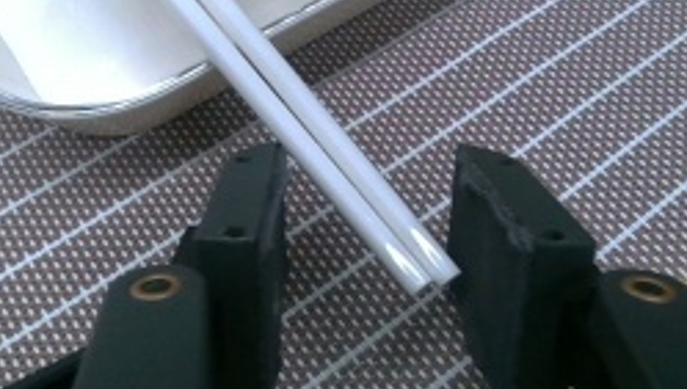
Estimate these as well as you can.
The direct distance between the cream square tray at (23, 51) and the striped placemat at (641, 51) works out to 0.14 m.
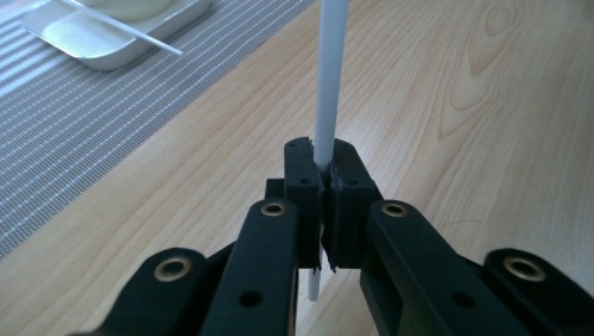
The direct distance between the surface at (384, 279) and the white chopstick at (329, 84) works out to 0.05 m.
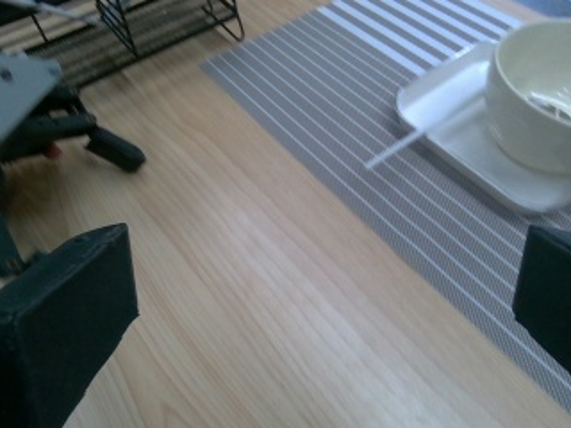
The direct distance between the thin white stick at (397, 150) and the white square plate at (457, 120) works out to 0.08 m.
